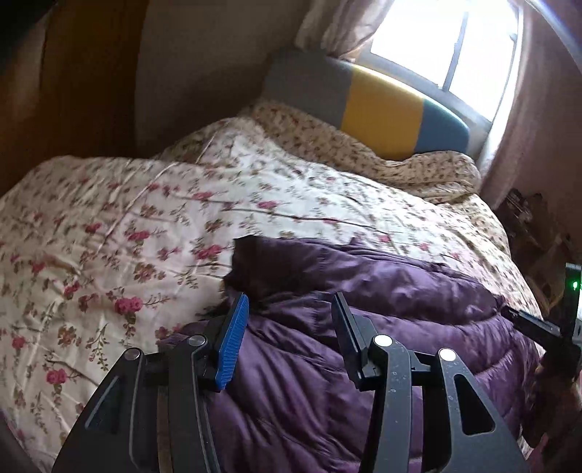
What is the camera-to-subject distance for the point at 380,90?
770 mm

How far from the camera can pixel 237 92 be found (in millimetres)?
1012

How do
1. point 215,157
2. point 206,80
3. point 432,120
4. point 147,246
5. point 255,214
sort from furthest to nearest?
point 206,80
point 432,120
point 215,157
point 255,214
point 147,246

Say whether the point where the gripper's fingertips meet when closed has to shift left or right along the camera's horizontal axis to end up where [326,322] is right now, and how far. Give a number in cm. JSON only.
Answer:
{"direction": "right", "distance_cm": 2.6}

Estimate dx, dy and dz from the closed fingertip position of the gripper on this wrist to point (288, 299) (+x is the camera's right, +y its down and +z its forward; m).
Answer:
(-0.001, 0.007, 0.033)

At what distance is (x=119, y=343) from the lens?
0.14m

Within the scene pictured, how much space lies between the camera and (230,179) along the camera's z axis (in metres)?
0.36

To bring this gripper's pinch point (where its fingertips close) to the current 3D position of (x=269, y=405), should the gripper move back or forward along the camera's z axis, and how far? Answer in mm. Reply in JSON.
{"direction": "back", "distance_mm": 23}

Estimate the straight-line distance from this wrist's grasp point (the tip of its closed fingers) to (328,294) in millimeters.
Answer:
43

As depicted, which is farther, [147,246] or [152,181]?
[152,181]

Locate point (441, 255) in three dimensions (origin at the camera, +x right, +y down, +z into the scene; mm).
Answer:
(292, 24, 366)

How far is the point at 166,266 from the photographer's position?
0.22 m

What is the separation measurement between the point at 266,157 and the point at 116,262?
493 millimetres

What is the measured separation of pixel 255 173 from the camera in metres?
0.40

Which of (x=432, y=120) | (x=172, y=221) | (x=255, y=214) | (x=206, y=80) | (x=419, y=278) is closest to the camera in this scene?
(x=419, y=278)

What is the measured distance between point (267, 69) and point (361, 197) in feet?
2.36

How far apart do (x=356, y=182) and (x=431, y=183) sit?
2.098 feet

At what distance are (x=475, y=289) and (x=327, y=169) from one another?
51.8 cm

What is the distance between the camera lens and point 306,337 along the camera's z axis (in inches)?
5.61

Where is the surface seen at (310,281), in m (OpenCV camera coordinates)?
(0.015, 0.029, 0.170)

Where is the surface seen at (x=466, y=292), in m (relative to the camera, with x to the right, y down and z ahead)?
(0.196, 0.055, 0.190)

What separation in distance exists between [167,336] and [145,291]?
0.174 ft

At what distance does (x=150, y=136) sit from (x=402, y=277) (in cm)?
163.5

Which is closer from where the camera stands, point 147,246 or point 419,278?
point 419,278

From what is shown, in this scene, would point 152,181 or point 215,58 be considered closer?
point 152,181

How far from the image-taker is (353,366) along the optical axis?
6.9 centimetres

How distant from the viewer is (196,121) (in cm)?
111.9
